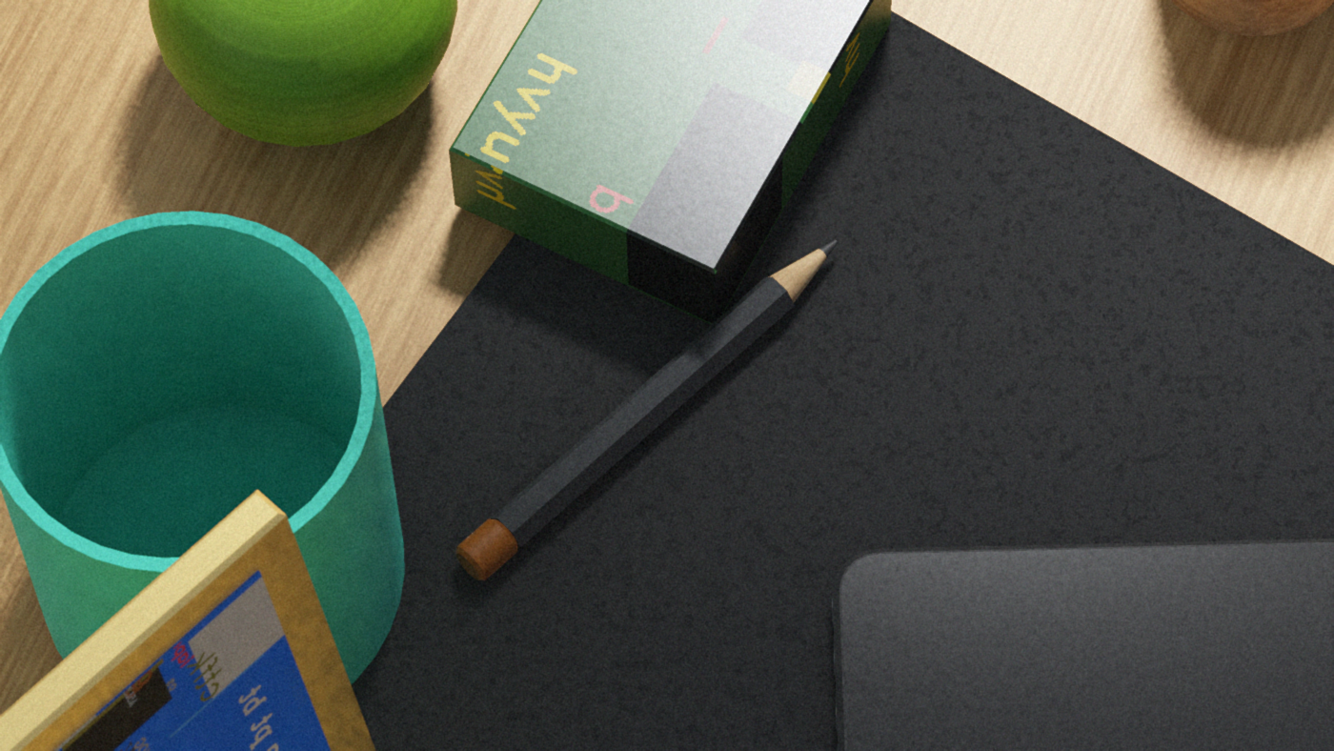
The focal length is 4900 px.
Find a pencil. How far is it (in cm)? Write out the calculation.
Position in the image: (636, 417)
Opposite edges: (464, 568), (836, 243)
Span in pixels = √((836 − 464)² + (568 − 243)²) = 494 px
Real span ≈ 11.7 cm
Depth = focal length × real span ÷ span in pixels = 4900 × 11.7 ÷ 494 = 116.1 cm
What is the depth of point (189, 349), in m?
1.080
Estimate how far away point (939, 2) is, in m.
1.158
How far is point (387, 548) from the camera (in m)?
1.060
